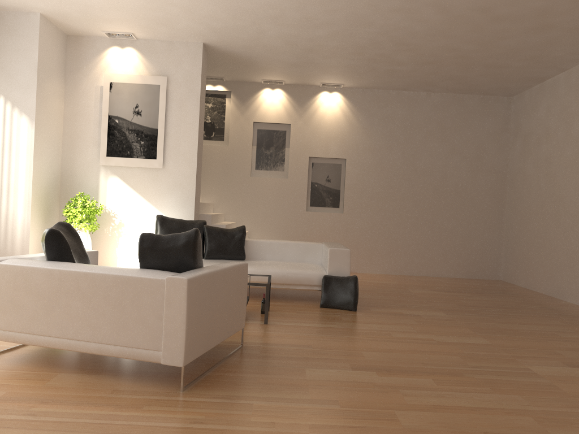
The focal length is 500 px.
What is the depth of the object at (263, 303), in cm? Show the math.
Endpoints: (263, 293), (262, 314)
Physical size ≈ 24.3 cm
Size in pixels = sqrt((263 - 262)^2 + (314 - 293)^2) = 21 px
Depth = focal length * physical size / size in pixels = 500 * 24.3 / 21 = 578.6 cm
